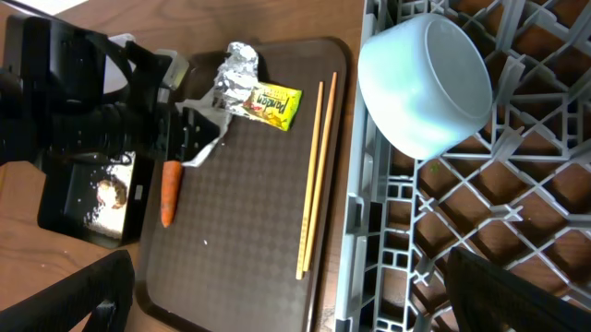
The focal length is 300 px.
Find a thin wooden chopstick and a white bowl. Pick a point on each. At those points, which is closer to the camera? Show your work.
Thin wooden chopstick: pixel (333, 83), depth ≈ 36.5 cm
White bowl: pixel (423, 74), depth ≈ 20.1 cm
Depths: 20.1 < 36.5
Closer: white bowl
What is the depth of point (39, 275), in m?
0.617
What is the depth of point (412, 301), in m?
0.292
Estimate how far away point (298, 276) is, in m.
0.346
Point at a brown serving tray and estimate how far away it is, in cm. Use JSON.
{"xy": [218, 285], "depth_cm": 40.1}
